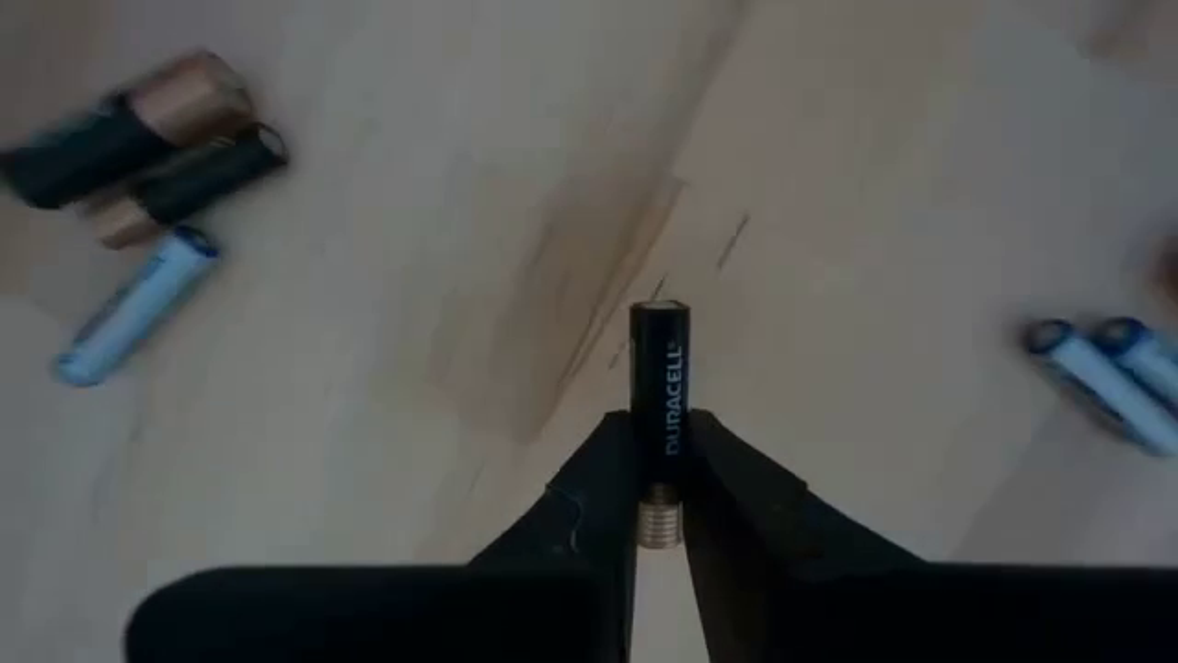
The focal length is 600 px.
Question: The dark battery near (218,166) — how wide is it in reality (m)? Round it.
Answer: Approx. 0.01 m

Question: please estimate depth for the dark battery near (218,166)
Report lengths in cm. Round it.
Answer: Approx. 12 cm

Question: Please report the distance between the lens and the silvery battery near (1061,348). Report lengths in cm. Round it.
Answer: Approx. 14 cm

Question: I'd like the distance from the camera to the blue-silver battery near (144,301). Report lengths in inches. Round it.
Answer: Approx. 5 in

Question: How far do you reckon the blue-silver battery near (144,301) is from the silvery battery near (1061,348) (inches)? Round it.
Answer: Approx. 8 in

